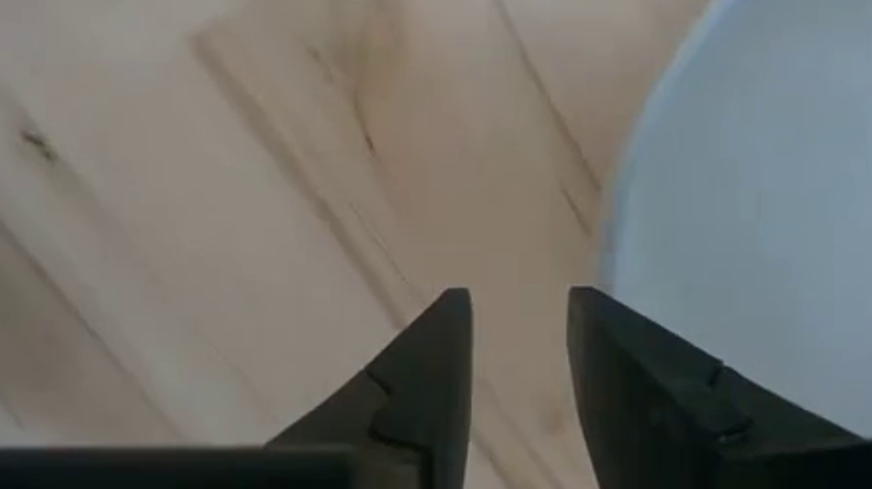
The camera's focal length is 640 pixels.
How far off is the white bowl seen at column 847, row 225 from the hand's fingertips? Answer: 11.9 centimeters in a straight line.
